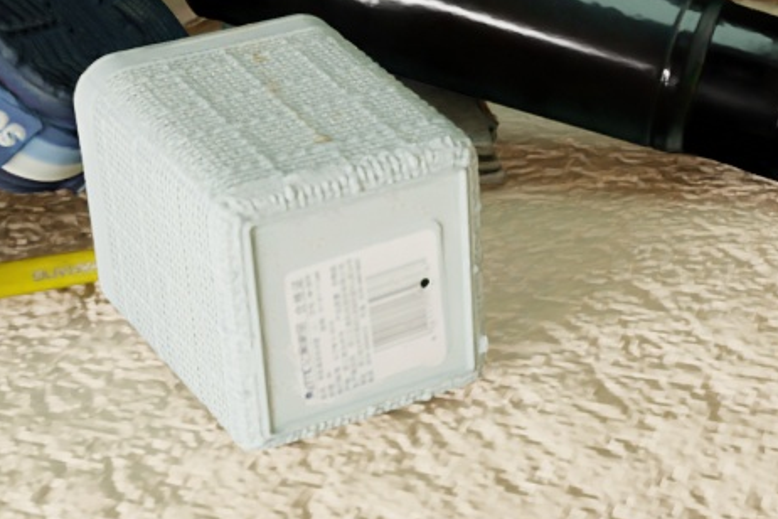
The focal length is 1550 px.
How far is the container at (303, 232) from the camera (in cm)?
45.7
